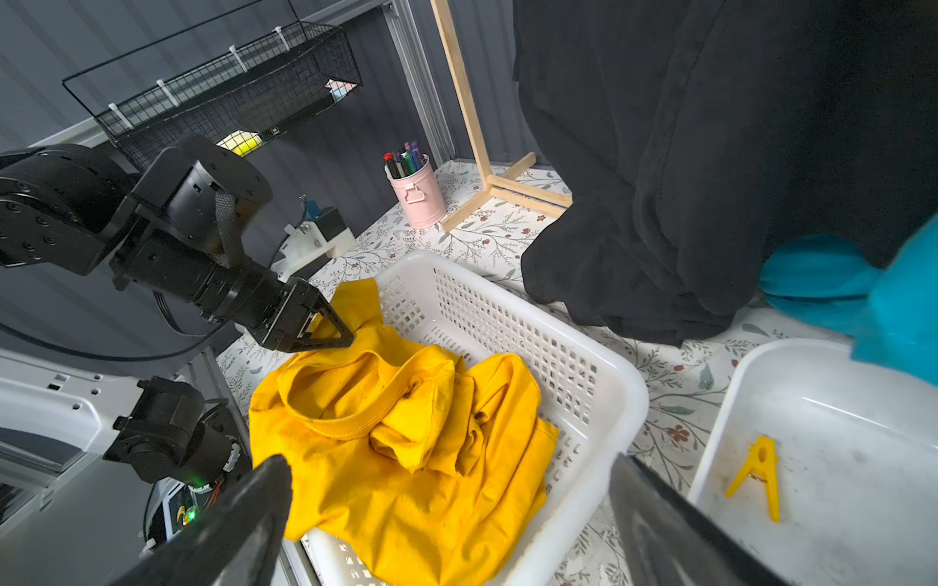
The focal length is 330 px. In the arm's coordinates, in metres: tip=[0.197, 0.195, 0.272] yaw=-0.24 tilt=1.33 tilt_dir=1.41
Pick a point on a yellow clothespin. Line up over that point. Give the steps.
Yellow clothespin: at (756, 474)
Spot straight below the gripper: below the picture
Error right in the picture ≈ 0.173 m
Error up in the picture ≈ 0.070 m
Picture right, in the arm's axes = (cos(yaw), sin(yaw)) = (cos(-0.24), sin(-0.24)) = (0.971, -0.238)
Picture up, in the arm's axes = (-sin(yaw), cos(yaw)) = (0.238, 0.971)
Move = error right × picture right + error up × picture up = 0.173 × (0.971, -0.238) + 0.070 × (0.238, 0.971) = (0.185, 0.027) m
Goal = tip + move = (0.197, 0.195) + (0.185, 0.027) = (0.382, 0.222) m
Length of the move = √(0.185² + 0.027²) = 0.187 m
Lined up to begin with (within 0.02 m)? 0.187 ≥ 0.02, so no
